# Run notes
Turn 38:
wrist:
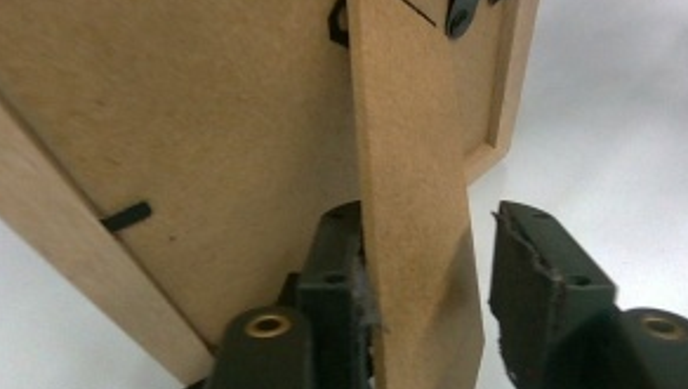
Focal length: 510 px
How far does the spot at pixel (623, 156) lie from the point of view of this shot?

roughly 17.7 cm

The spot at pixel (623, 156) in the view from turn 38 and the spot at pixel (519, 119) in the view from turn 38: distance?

roughly 3.9 cm

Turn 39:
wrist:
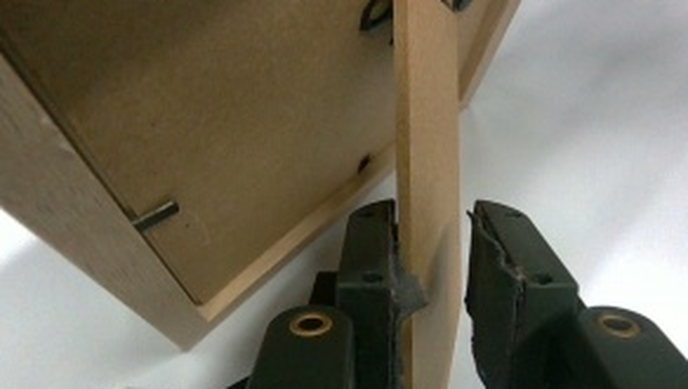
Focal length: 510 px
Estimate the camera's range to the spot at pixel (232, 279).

roughly 14.0 cm

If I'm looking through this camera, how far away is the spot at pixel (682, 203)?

roughly 15.6 cm

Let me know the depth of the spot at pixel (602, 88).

roughly 18.2 cm

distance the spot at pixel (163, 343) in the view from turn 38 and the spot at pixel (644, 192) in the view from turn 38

roughly 15.7 cm

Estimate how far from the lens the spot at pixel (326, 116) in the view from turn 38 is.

roughly 11.4 cm

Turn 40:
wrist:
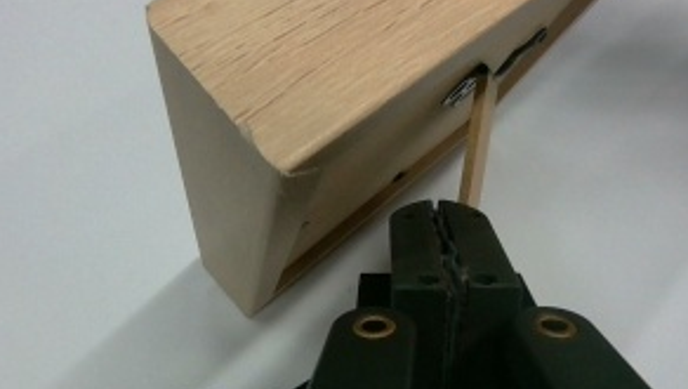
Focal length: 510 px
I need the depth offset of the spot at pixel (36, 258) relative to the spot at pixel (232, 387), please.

roughly 3.5 cm

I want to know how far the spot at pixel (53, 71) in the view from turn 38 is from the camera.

roughly 7.4 cm

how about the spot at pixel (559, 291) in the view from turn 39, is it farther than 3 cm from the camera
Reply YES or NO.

YES

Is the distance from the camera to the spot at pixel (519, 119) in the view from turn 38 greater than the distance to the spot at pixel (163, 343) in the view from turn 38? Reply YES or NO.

YES

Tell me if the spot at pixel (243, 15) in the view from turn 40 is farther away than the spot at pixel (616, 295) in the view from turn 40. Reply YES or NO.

NO

